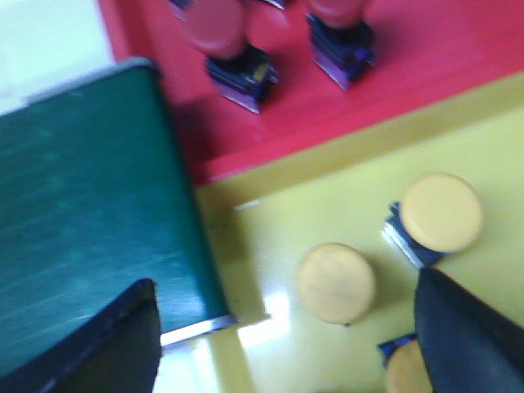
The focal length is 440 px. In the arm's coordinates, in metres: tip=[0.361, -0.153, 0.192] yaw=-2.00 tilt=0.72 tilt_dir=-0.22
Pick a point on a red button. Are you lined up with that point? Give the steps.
Red button: pixel (215, 15)
Where the gripper would land if lowered straight down: (329, 324)
Error right in the picture ≈ -0.053 m
Error up in the picture ≈ 0.171 m
Picture right, in the arm's axes = (cos(yaw), sin(yaw)) = (cos(-2.00), sin(-2.00)) = (-0.416, -0.909)
Picture up, in the arm's axes = (-sin(yaw), cos(yaw)) = (0.909, -0.416)
Move = error right × picture right + error up × picture up = -0.053 × (-0.416, -0.909) + 0.171 × (0.909, -0.416) = (0.177, -0.023) m
Goal = tip + move = (0.361, -0.153) + (0.177, -0.023) = (0.538, -0.176) m
Length of the move = √(0.177² + (-0.023)²) = 0.178 m
Lined up (within 0.02 m)? 0.178 ≥ 0.02, so no
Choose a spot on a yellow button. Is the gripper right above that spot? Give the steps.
Yellow button: pixel (441, 214)
Where the gripper would land if lowered straight down: (329, 324)
Error right in the picture ≈ 0.058 m
Error up in the picture ≈ 0.051 m
Picture right, in the arm's axes = (cos(yaw), sin(yaw)) = (cos(-2.00), sin(-2.00)) = (-0.416, -0.909)
Picture up, in the arm's axes = (-sin(yaw), cos(yaw)) = (0.909, -0.416)
Move = error right × picture right + error up × picture up = 0.058 × (-0.416, -0.909) + 0.051 × (0.909, -0.416) = (0.022, -0.074) m
Goal = tip + move = (0.361, -0.153) + (0.022, -0.074) = (0.383, -0.227) m
Length of the move = √(0.022² + (-0.074)²) = 0.077 m
Lined up (within 0.02 m)? 0.077 ≥ 0.02, so no
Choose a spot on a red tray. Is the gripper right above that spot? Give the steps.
Red tray: pixel (451, 35)
Where the gripper would land if lowered straight down: (329, 324)
Error right in the picture ≈ 0.092 m
Error up in the picture ≈ 0.197 m
Picture right, in the arm's axes = (cos(yaw), sin(yaw)) = (cos(-2.00), sin(-2.00)) = (-0.416, -0.909)
Picture up, in the arm's axes = (-sin(yaw), cos(yaw)) = (0.909, -0.416)
Move = error right × picture right + error up × picture up = 0.092 × (-0.416, -0.909) + 0.197 × (0.909, -0.416) = (0.141, -0.166) m
Goal = tip + move = (0.361, -0.153) + (0.141, -0.166) = (0.502, -0.319) m
Length of the move = √(0.141² + (-0.166)²) = 0.218 m
Lined up (within 0.02 m)? 0.218 ≥ 0.02, so no
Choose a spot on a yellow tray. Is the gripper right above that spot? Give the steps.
Yellow tray: pixel (504, 135)
Where the gripper would land if lowered straight down: (329, 324)
Error right in the picture ≈ 0.118 m
Error up in the picture ≈ 0.122 m
Picture right, in the arm's axes = (cos(yaw), sin(yaw)) = (cos(-2.00), sin(-2.00)) = (-0.416, -0.909)
Picture up, in the arm's axes = (-sin(yaw), cos(yaw)) = (0.909, -0.416)
Move = error right × picture right + error up × picture up = 0.118 × (-0.416, -0.909) + 0.122 × (0.909, -0.416) = (0.062, -0.158) m
Goal = tip + move = (0.361, -0.153) + (0.062, -0.158) = (0.423, -0.311) m
Length of the move = √(0.062² + (-0.158)²) = 0.170 m
Lined up (within 0.02 m)? 0.170 ≥ 0.02, so no
